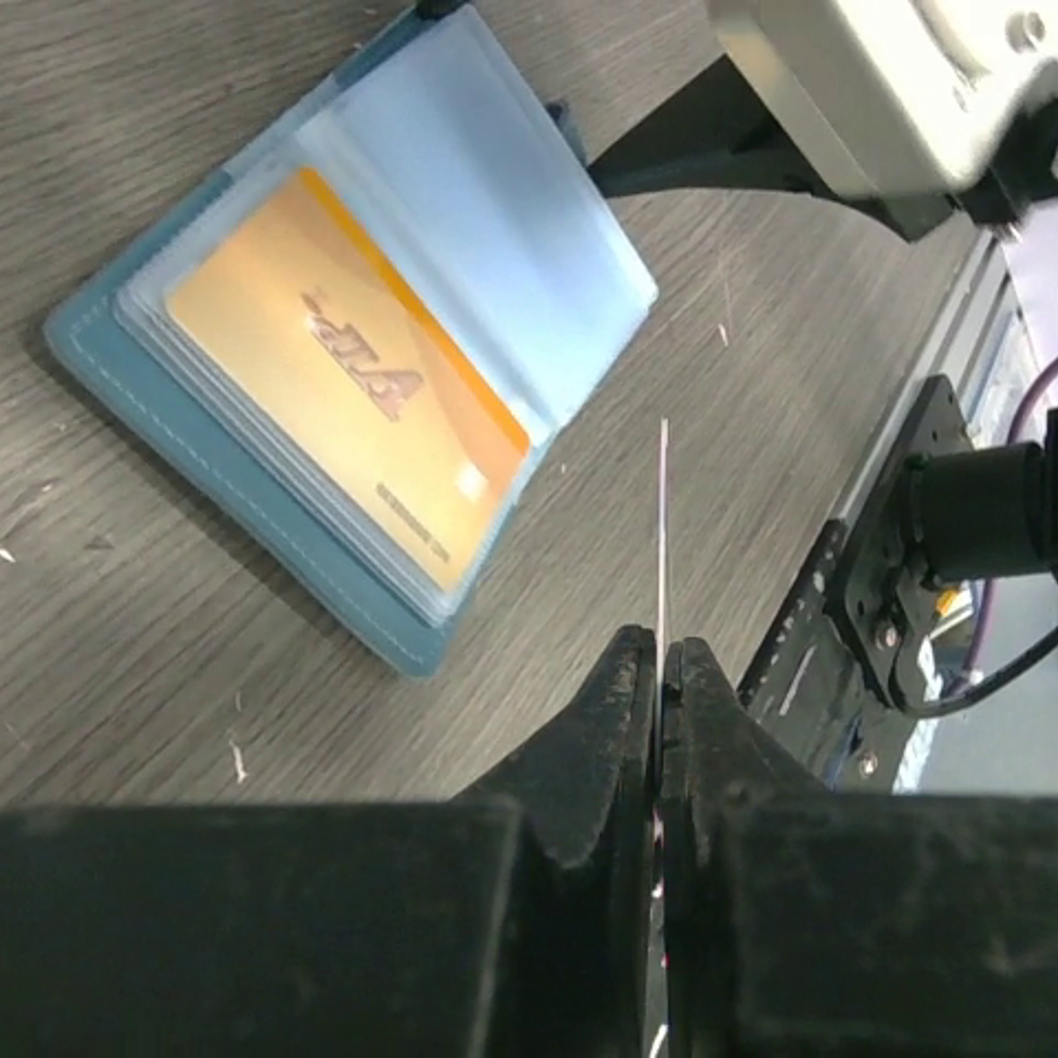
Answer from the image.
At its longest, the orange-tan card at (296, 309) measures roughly 84 millimeters.
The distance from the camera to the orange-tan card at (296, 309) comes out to 196 millimeters.
